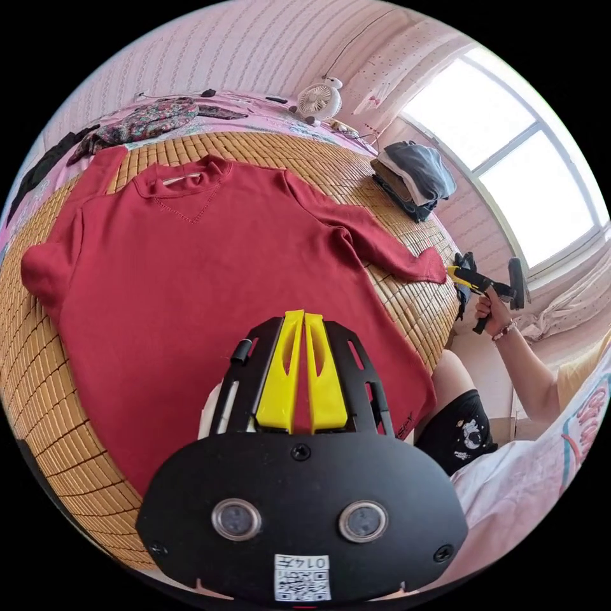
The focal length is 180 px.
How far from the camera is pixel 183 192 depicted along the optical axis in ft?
0.71

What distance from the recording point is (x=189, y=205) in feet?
0.72

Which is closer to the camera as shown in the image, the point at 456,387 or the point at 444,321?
the point at 456,387

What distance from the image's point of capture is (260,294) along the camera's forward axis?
0.755ft

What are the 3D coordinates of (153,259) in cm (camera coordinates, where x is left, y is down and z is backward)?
(20.5, -6.7, -17.6)

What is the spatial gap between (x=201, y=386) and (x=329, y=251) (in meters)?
0.28

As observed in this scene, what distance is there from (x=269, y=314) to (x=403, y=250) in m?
0.39

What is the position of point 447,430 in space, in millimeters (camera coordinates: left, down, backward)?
(-317, 273, -279)

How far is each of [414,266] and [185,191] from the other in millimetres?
524

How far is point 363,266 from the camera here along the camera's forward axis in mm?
319

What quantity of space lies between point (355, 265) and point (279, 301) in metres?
0.17

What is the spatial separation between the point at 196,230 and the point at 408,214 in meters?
0.74

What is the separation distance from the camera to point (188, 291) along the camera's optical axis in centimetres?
18.9

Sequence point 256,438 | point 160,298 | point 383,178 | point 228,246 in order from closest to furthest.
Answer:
1. point 256,438
2. point 160,298
3. point 228,246
4. point 383,178

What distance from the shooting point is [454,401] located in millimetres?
319

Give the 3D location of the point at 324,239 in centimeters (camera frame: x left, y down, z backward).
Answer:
(-3.0, -13.0, -31.1)

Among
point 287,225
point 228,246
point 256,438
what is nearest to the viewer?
point 256,438

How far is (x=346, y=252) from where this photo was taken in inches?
12.50

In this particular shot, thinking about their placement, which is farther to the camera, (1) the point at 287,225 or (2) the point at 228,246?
(1) the point at 287,225

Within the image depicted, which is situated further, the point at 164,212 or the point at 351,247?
the point at 351,247

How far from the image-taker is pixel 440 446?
264 millimetres

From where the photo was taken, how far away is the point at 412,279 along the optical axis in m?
0.40

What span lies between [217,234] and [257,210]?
90 mm
